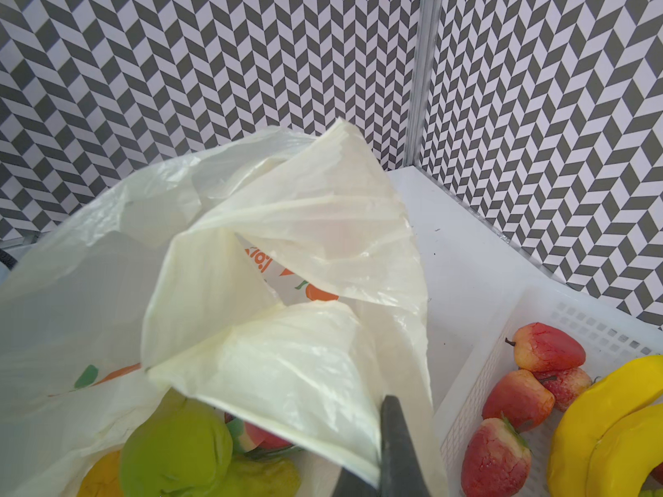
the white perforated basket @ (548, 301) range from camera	28cm
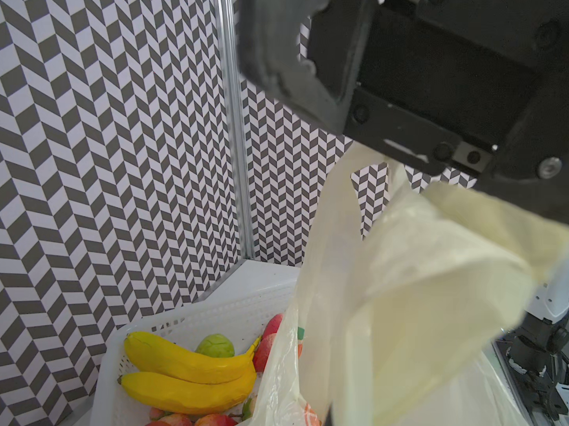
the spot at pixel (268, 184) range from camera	84cm
